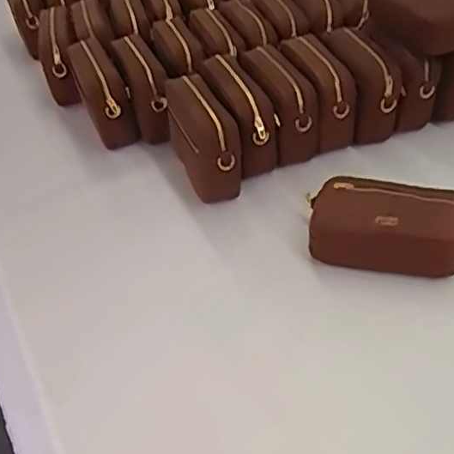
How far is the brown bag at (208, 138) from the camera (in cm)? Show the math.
Endpoints: (195, 73), (216, 203)
Actual span ≈ 19.1 cm
Span in the image = √((216 - 195)² + (203 - 73)²) = 132 px
Focal length ≈ 610 px
Depth = focal length × actual span / span in the image = 610 × 19.1 / 132 = 88.3 cm
